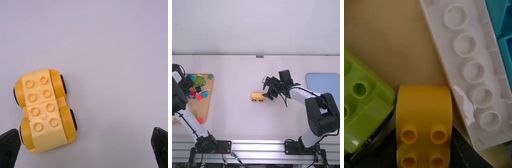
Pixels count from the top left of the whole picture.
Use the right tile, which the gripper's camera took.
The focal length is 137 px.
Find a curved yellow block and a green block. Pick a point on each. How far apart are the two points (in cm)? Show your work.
Curved yellow block: pixel (423, 112), depth ≈ 7.5 cm
Green block: pixel (350, 101), depth ≈ 7.3 cm
Difference across the image ≈ 4.0 cm
Depth difference = 7.5 - 7.3 = 0.2 cm
Straight-line distance = √(difference across the image² + depth difference²) = √(4.0² + 0.2²) = 4.0 cm
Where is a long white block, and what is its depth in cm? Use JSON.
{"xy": [472, 71], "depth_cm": 7.7}
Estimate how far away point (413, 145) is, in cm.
7.5
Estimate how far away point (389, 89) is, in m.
0.076
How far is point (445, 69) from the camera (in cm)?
7.9
